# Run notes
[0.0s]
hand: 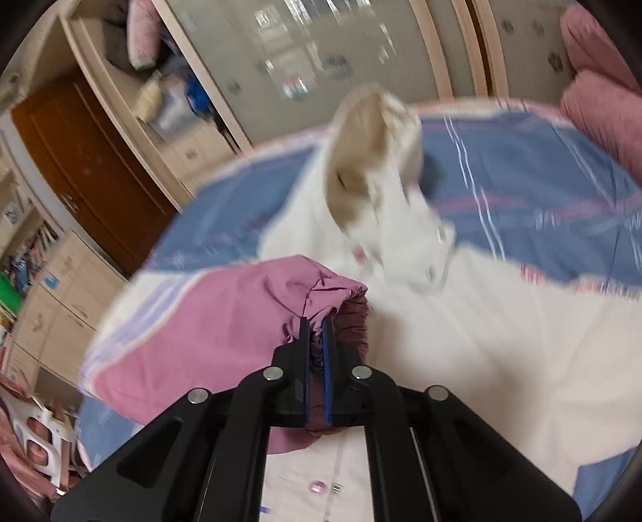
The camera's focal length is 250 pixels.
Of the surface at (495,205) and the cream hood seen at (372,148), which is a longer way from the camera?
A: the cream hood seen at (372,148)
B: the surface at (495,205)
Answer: A
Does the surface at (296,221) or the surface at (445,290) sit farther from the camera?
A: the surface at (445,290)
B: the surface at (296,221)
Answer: B
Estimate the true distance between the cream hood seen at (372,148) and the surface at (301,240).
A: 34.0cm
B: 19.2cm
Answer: B
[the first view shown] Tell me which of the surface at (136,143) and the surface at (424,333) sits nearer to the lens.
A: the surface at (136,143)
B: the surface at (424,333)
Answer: B
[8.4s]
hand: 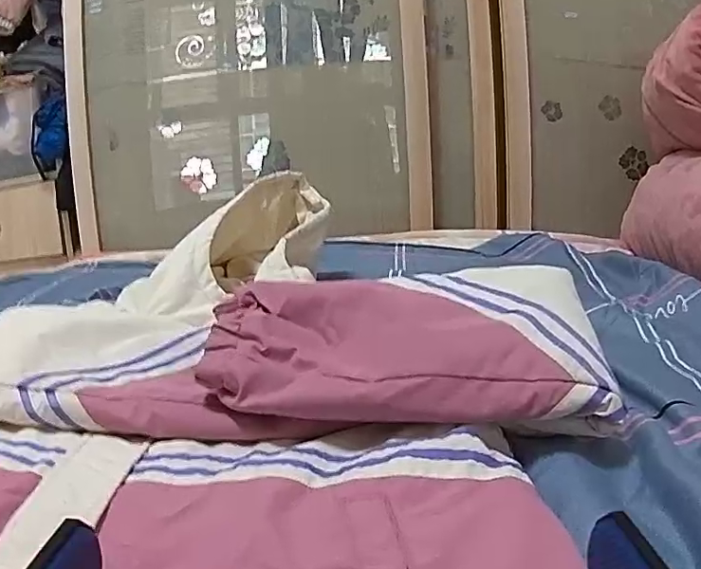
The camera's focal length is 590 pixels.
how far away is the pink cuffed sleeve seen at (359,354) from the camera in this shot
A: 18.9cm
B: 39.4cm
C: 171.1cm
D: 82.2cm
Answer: B
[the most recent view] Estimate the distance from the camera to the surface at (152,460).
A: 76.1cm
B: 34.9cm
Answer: B
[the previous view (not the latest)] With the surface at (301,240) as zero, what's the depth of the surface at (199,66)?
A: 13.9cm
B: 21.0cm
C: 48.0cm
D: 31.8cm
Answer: D
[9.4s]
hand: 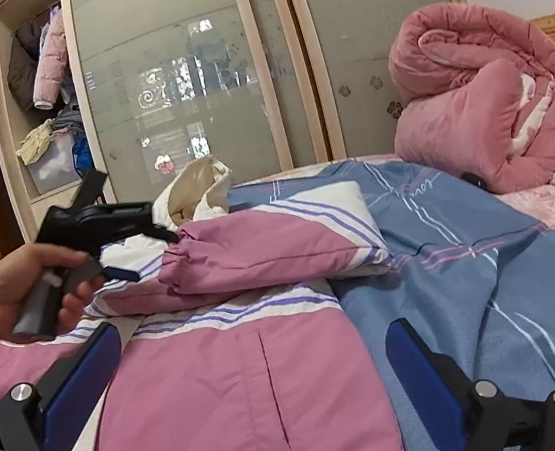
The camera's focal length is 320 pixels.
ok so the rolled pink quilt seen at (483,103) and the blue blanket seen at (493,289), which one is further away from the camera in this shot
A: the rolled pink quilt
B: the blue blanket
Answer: A
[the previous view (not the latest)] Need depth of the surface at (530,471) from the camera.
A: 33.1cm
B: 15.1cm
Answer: A
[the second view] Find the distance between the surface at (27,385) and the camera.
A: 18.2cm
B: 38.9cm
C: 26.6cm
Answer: B
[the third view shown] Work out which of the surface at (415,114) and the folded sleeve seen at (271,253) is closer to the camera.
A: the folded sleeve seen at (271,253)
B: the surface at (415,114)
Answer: A
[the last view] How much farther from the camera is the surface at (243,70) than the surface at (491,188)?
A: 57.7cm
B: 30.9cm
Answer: A
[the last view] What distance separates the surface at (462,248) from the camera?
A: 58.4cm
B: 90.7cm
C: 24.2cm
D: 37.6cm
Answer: D
